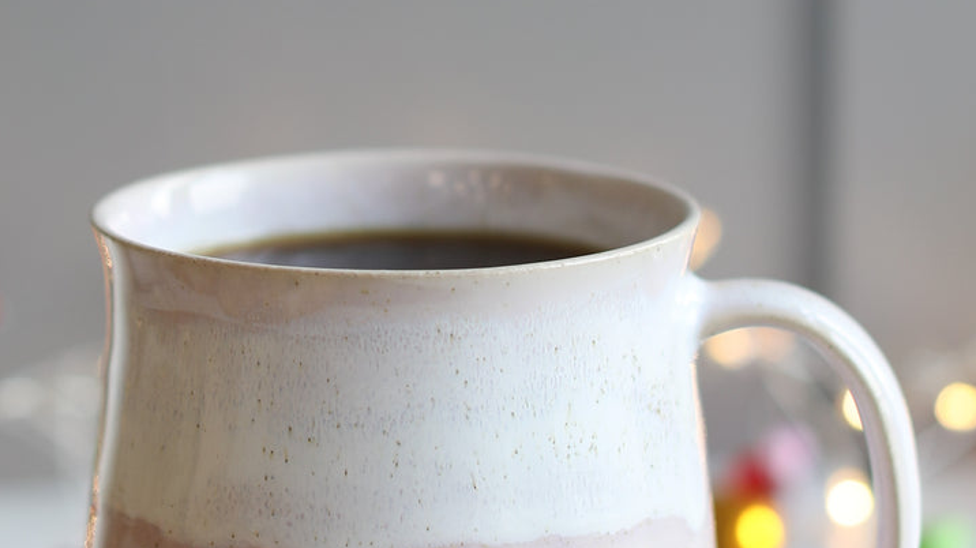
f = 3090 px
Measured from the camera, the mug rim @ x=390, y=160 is 46.6 centimeters away.
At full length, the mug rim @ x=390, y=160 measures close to 8.8 centimeters.
